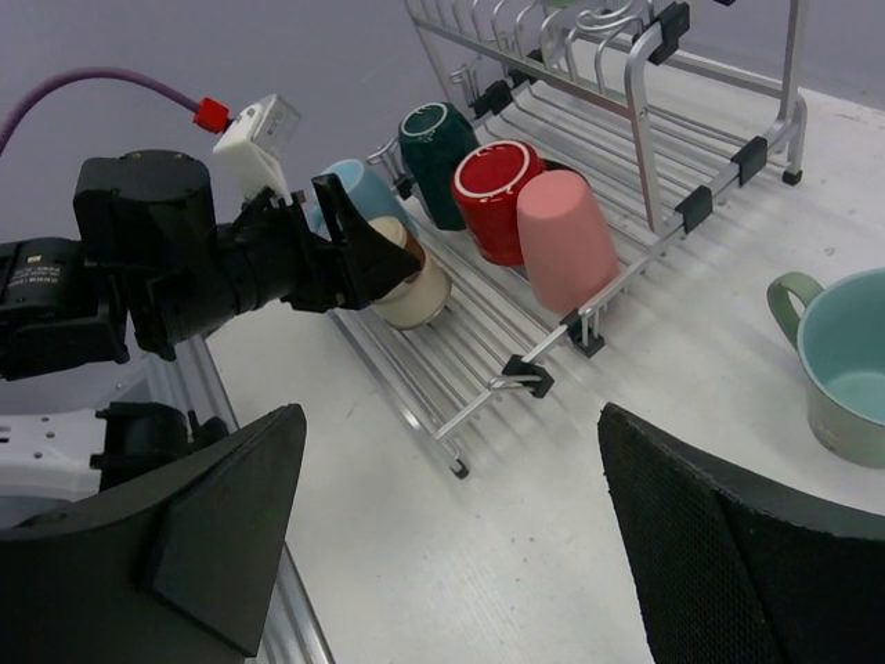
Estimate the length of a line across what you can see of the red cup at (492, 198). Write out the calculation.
Actual size ~ 10.2 cm
Edge pixels: (481, 252), (505, 141)
Apparent size = sqrt((505 - 481)**2 + (252 - 141)**2) = 114 px
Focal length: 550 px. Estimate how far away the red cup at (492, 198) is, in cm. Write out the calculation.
Depth = focal length * actual size / apparent size = 550 * 10.2 / 114 = 49.2 cm
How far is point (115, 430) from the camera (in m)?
0.450
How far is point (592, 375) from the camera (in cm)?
48.3
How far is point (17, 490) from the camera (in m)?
0.410
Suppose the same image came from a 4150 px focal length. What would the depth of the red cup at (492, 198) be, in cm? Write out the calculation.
Depth = focal length * actual size / apparent size = 4150 * 10.2 / 114 = 371.3 cm
